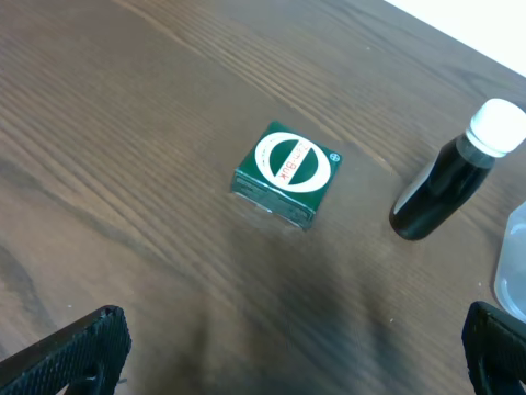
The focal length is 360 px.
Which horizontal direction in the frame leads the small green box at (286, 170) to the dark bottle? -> right
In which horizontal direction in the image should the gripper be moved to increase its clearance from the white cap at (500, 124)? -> left
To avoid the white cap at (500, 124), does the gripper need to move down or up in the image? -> down
